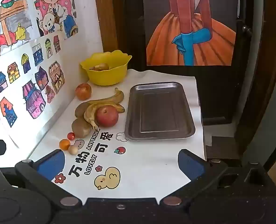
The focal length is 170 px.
The point at (39,90) and the empty steel tray at (159,111) differ in depth, and the closer of them is the point at (39,90).
Comparing how far the orange-red fruit at (83,91) and the white printed cloth at (143,170) are from the camera, the farther is the orange-red fruit.
Depth comparison of the cherry tomato at (70,136) and the point at (182,34): the farther is the point at (182,34).
